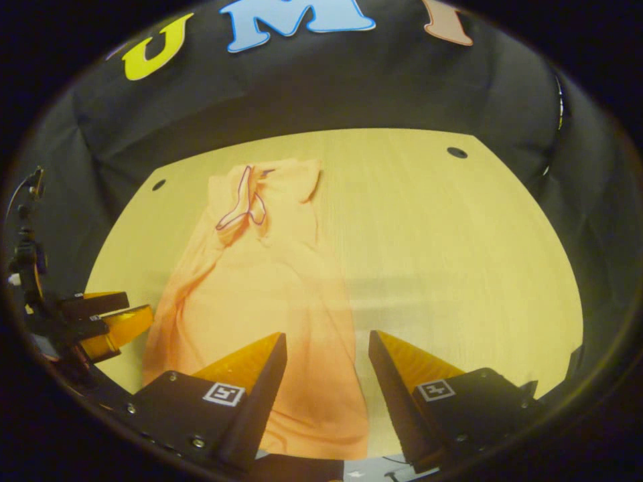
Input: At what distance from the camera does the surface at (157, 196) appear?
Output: 49.0 cm from the camera.
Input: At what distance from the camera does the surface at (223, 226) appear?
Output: 29.1 cm from the camera.
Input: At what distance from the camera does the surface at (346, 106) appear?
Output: 47.4 cm from the camera.
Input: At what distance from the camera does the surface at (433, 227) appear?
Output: 29.3 cm from the camera.
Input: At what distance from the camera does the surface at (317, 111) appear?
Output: 49.7 cm from the camera.
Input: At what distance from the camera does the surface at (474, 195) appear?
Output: 32.2 cm from the camera.
